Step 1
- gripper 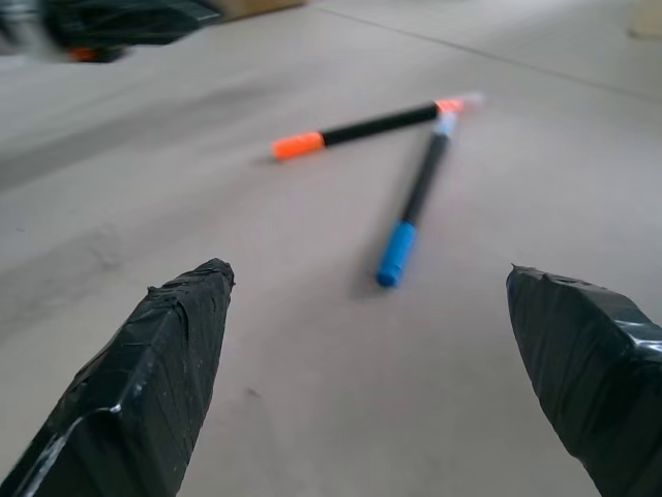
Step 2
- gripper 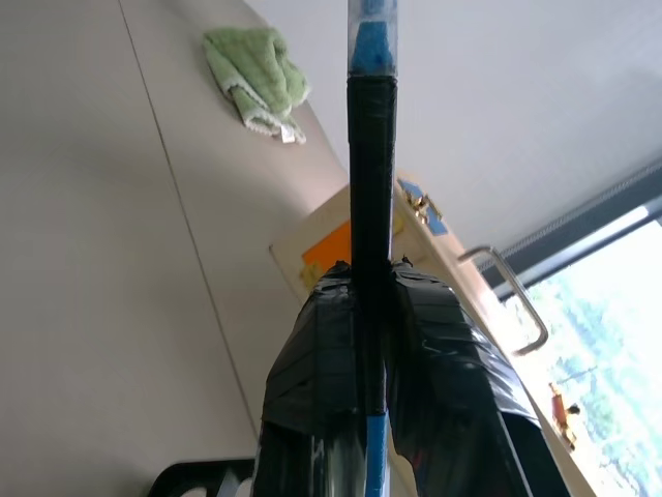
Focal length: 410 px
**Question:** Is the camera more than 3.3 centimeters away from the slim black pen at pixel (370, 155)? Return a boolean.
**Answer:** True

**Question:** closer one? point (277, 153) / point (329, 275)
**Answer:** Point (329, 275)

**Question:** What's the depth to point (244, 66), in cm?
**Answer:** Around 48.3 centimeters

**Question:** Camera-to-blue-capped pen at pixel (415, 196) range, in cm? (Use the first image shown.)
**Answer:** Around 20.6 centimeters

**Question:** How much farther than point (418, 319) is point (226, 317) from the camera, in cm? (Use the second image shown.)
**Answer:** Around 21.3 centimeters

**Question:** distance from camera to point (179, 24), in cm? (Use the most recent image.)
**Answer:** Around 51.7 centimeters

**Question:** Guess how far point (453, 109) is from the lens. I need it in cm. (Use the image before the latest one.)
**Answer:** Around 26.7 centimeters

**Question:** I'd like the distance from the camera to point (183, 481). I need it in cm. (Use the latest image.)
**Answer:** Around 17.4 centimeters

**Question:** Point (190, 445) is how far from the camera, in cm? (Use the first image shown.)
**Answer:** Around 7.3 centimeters

